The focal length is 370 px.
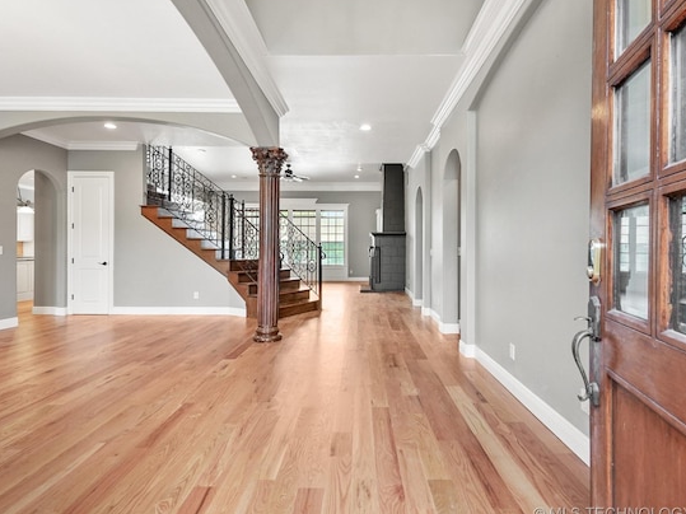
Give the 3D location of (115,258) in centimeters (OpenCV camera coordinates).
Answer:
(-377, 3, 635)

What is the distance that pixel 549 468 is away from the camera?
1738 mm

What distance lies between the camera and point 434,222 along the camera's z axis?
17.8 feet

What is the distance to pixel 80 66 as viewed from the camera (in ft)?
11.9

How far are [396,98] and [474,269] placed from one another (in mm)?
2138

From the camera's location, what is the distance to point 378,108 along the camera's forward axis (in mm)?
4546

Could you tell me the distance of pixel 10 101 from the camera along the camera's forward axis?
4.44 metres

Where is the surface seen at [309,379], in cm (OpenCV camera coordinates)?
(-27, 101, 308)

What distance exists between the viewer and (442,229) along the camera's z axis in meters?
4.86

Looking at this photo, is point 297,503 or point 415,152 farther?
point 415,152

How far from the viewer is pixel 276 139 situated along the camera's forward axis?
4.53 metres

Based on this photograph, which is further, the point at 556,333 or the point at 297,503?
the point at 556,333

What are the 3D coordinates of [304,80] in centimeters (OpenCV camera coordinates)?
(-38, -180, 380)

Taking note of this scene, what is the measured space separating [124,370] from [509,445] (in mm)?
3179

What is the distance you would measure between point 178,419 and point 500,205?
108 inches

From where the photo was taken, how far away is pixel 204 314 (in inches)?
246

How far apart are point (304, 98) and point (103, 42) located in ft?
6.18

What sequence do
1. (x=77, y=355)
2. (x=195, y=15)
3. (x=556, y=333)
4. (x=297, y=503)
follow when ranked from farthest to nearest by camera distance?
(x=77, y=355) > (x=195, y=15) > (x=556, y=333) > (x=297, y=503)

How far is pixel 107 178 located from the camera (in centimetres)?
635

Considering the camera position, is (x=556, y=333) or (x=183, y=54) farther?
(x=183, y=54)

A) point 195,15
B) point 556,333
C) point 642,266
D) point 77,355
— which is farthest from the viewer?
point 77,355

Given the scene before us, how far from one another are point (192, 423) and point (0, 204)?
16.3 ft

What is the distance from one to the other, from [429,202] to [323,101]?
8.11 ft
